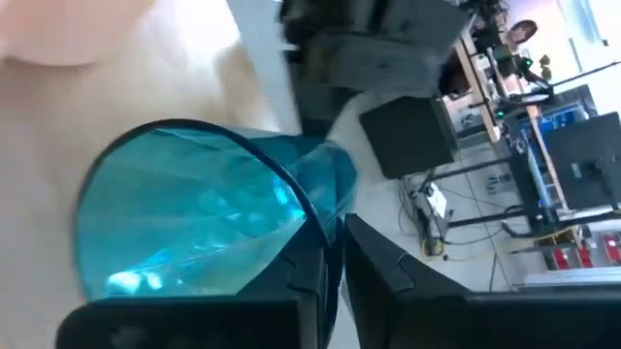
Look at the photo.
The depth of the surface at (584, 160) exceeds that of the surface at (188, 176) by 2.39 m.
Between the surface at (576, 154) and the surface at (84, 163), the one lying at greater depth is the surface at (576, 154).
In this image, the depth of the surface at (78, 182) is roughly 0.26 m.
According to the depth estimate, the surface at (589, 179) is 2.54 m from the camera.
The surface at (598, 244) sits 3.28 m from the camera.
